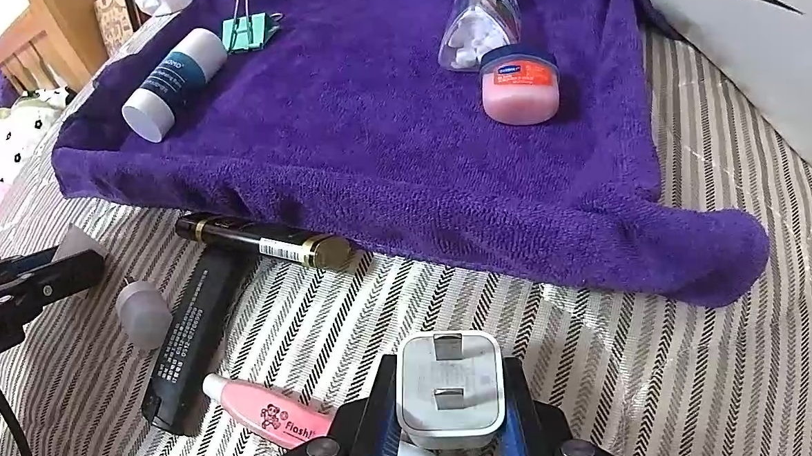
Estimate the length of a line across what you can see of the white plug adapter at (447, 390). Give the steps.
Physical span ≈ 2.6 cm
Endpoints: (396, 390), (503, 390)
Span in the image = 503 - 396 = 107 px
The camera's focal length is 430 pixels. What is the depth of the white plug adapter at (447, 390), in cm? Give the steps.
Depth = focal length · physical span / span in the image = 430 · 2.6 / 107 = 10.4 cm
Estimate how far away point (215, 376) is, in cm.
13.2
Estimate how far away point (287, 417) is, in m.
0.121
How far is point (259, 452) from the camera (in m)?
0.126
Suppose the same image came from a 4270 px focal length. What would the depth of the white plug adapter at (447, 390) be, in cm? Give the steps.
Depth = focal length · physical span / span in the image = 4270 · 2.6 / 107 = 103.8 cm
